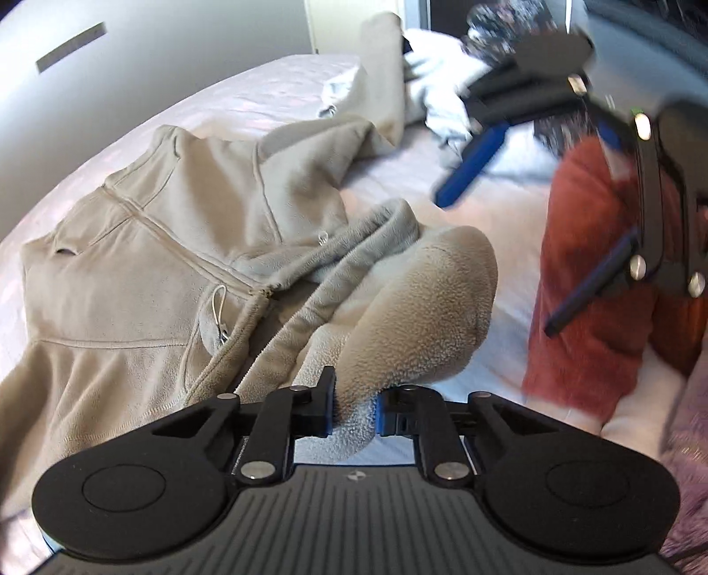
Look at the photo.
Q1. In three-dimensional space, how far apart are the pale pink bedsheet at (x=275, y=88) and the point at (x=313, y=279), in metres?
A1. 0.783

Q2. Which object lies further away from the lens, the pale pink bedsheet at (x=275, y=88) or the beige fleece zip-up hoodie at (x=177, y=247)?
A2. pale pink bedsheet

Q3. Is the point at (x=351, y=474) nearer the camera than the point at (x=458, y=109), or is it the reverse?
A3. point at (x=351, y=474)

